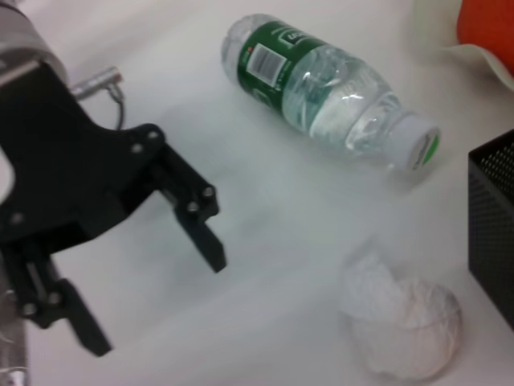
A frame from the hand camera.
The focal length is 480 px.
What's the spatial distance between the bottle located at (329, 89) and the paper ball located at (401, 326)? 5.8 in
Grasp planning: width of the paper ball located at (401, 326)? 2.7 in
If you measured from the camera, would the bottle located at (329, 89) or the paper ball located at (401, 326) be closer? the paper ball
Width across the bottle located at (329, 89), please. 2.3 in
